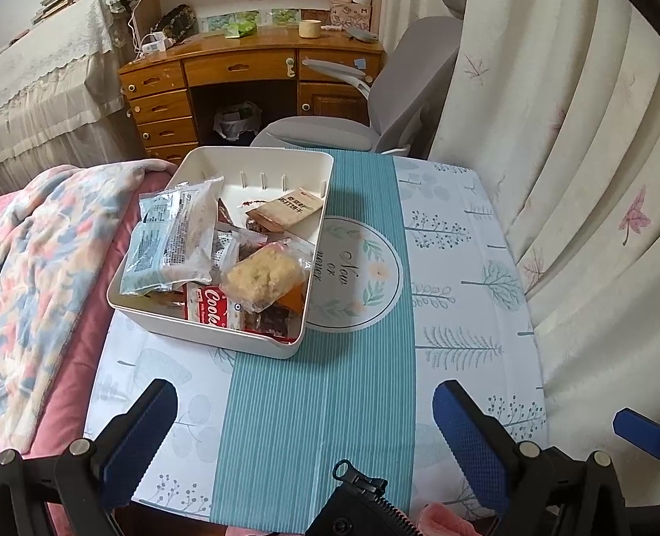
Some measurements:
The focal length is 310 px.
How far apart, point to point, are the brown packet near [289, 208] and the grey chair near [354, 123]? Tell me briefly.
approx 30.3 inches
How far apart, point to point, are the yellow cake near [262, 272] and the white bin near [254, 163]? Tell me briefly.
approx 10.4 inches
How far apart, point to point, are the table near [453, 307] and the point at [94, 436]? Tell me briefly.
approx 21.2 inches
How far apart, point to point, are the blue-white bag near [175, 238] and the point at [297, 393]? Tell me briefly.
approx 9.1 inches
